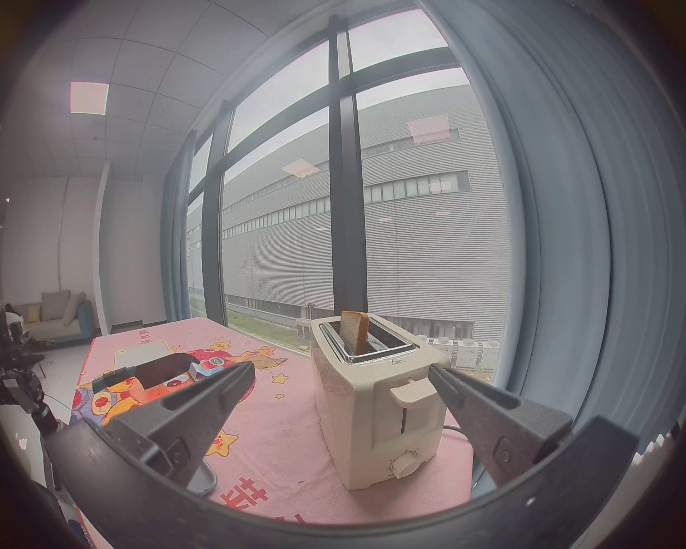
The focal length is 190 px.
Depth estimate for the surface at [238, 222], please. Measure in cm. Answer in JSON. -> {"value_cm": 132.6}
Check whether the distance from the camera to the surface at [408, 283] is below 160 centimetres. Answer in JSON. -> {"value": true}
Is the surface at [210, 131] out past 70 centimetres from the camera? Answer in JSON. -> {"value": true}
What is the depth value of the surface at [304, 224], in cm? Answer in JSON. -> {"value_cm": 96.6}
